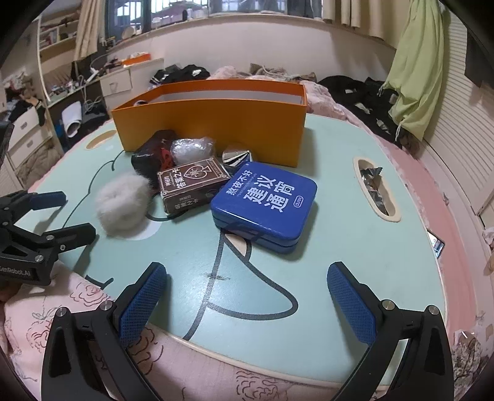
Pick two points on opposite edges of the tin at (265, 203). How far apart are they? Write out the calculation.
Actual span ≈ 6.6 cm
Edges: (224, 186), (306, 221)
Span in pixels = √((306 - 224)² + (221 - 186)²) = 89 px
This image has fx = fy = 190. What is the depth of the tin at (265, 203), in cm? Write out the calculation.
Depth = focal length × actual span / span in pixels = 190 × 6.6 / 89 = 14.1 cm
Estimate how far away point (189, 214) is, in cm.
15.8
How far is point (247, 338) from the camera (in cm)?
9.5
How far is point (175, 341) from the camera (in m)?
0.089
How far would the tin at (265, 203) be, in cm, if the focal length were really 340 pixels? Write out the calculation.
Depth = focal length × actual span / span in pixels = 340 × 6.6 / 89 = 25.2 cm
